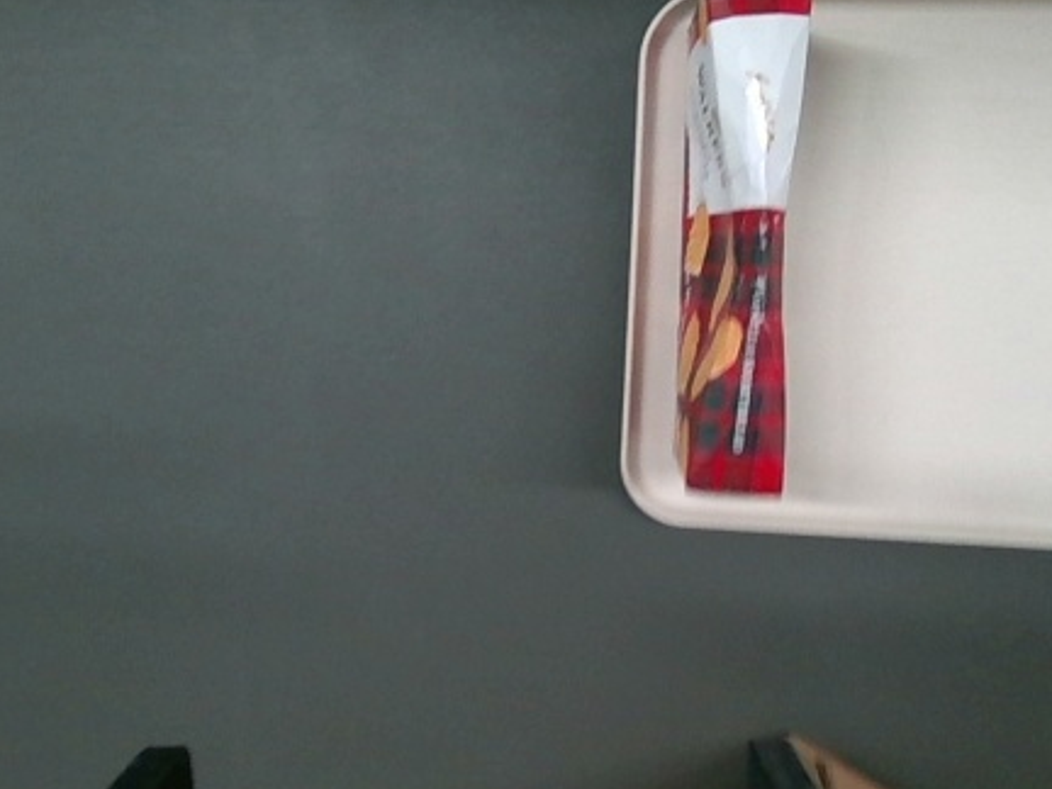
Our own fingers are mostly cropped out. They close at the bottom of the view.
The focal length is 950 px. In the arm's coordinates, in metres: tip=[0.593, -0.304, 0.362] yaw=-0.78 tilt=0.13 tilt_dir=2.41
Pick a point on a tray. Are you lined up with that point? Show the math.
Tray: at (1048, 225)
Going straight down, the gripper lands at: (592, 436)
Gap right in the image ≈ 0.222 m
Gap up in the image ≈ 0.107 m
Image right, in the arm's axes = (cos(yaw), sin(yaw)) = (cos(-0.78), sin(-0.78)) = (0.711, -0.703)
Image up, in the arm's axes = (-sin(yaw), cos(yaw)) = (0.703, 0.711)
Move = gap right · image right + gap up · image up = 0.222 · (0.711, -0.703) + 0.107 · (0.703, 0.711) = (0.233, -0.080) m
New position = tip + move = (0.593, -0.304) + (0.233, -0.080) = (0.826, -0.384) m
Length of the move = √(0.233² + (-0.080)²) = 0.246 m
Lined up (within 0.02 m)? 0.246 ≥ 0.02, so no
